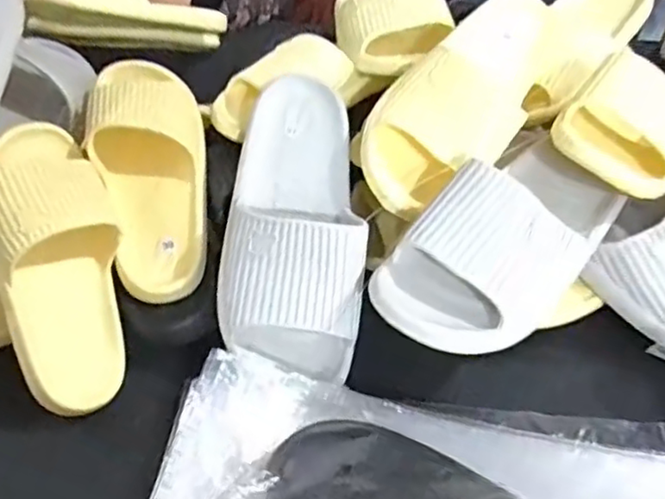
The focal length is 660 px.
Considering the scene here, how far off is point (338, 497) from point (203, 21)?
2.312 feet

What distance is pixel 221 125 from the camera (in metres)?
0.61

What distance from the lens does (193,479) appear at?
1.457 feet

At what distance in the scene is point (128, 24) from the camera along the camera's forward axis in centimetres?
84.8

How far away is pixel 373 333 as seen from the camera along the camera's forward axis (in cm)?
53.4

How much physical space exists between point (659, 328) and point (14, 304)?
1.652 feet

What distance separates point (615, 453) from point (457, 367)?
0.421 feet

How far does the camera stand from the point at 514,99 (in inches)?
22.51

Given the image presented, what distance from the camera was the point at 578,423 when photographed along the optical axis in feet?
1.68

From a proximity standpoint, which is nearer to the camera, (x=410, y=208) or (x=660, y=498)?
(x=660, y=498)

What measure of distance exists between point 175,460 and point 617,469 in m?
0.31

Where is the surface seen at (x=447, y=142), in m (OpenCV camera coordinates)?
(0.092, -0.086, 0.542)

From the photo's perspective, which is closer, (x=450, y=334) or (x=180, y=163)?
(x=450, y=334)

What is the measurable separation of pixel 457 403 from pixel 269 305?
0.17 m

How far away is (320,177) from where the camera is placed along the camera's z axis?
56.9cm

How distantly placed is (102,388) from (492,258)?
0.32 m

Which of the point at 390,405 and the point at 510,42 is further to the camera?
the point at 510,42

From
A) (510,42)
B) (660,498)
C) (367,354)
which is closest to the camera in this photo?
(660,498)

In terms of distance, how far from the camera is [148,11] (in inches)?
33.47

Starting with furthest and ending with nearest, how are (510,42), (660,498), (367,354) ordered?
(510,42), (367,354), (660,498)

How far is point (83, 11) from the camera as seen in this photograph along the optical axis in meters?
0.80

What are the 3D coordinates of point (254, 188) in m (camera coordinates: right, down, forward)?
(-0.066, -0.052, 0.560)

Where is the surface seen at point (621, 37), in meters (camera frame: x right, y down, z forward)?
(0.284, -0.208, 0.676)
